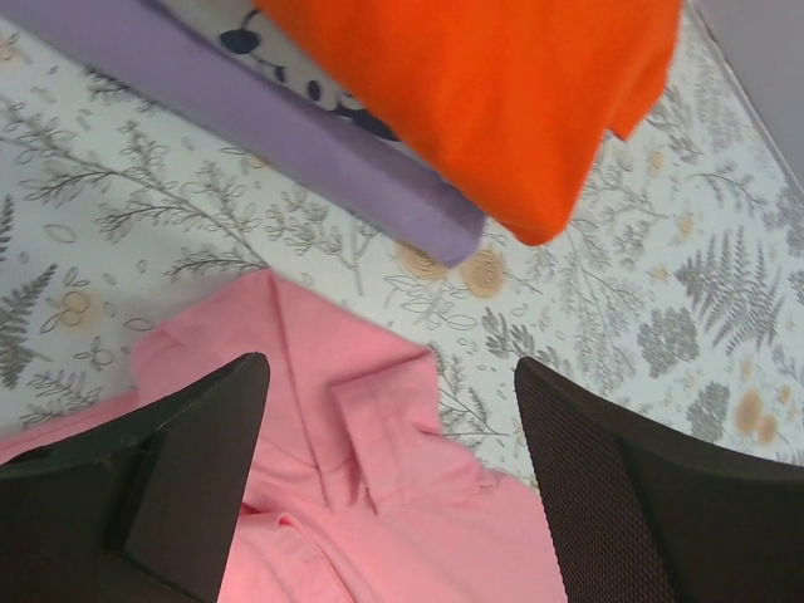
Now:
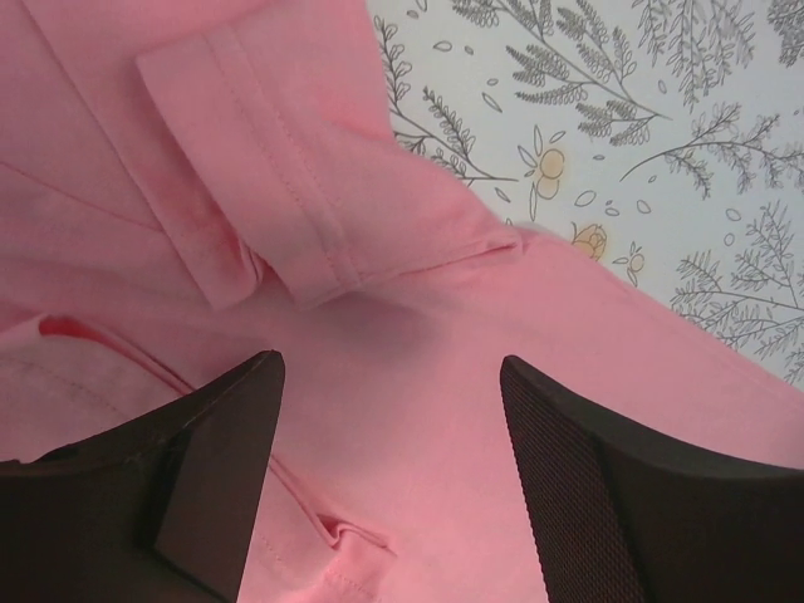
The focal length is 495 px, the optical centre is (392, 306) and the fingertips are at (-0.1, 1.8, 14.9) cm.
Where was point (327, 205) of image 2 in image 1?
[407, 465]
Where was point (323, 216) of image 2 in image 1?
[404, 470]
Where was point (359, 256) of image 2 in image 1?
[413, 490]
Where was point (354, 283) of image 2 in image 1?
[408, 503]
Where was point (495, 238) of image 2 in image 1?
[483, 483]
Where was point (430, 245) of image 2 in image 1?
[449, 485]
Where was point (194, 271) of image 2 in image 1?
[327, 492]
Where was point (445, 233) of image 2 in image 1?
[458, 479]
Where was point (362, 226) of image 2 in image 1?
[419, 475]
